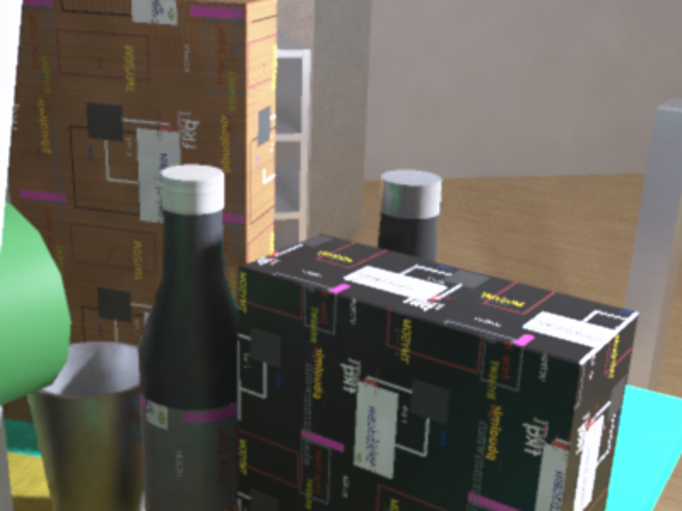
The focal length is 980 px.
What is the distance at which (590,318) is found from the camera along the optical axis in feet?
1.273

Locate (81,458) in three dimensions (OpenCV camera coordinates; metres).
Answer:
(-0.145, 0.113, 0.542)

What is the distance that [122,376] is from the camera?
1.957 feet

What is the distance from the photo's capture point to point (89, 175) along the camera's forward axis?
2.079ft

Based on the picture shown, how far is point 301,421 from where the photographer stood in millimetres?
433

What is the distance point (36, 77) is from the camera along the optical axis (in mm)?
622

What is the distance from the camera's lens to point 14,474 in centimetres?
64.3

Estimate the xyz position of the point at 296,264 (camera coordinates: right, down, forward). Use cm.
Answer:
(-2.0, 0.4, 43.6)

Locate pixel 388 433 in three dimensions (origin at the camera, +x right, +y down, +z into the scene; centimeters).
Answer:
(2.0, 7.4, 40.6)

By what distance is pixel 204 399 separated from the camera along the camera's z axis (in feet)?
1.627

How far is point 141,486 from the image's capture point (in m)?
0.572

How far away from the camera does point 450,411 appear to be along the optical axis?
0.386 metres

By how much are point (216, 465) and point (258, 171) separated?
0.656 ft
